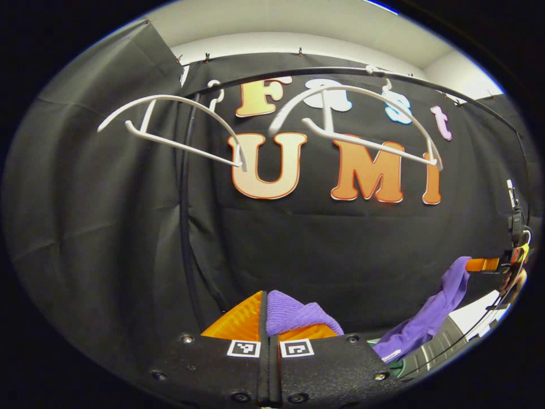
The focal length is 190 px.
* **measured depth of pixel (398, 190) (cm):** 65
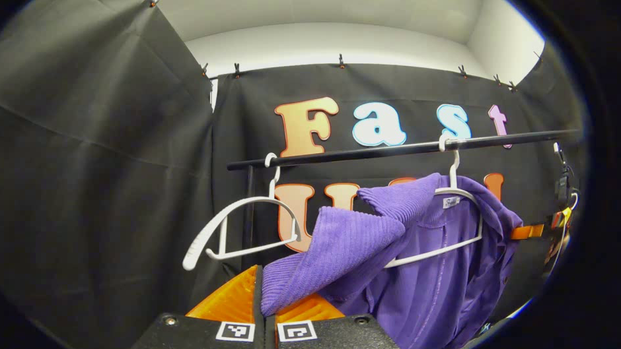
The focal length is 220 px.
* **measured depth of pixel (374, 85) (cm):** 89
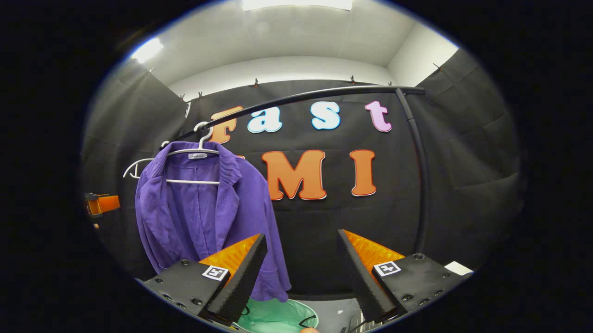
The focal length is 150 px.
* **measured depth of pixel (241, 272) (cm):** 7
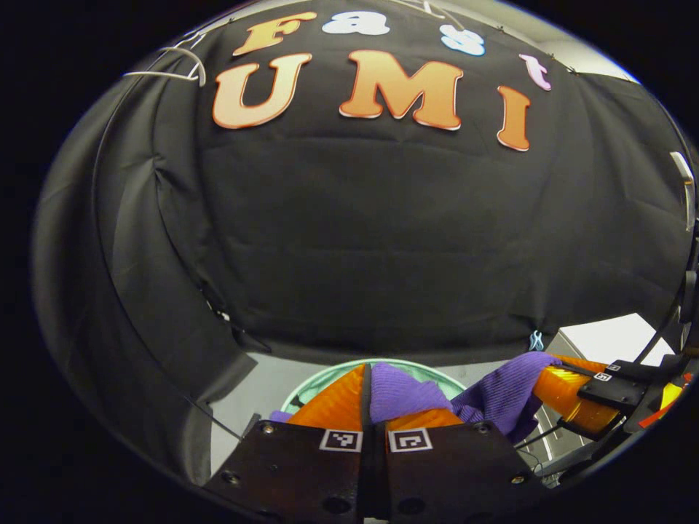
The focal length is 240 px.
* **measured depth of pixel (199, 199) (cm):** 68
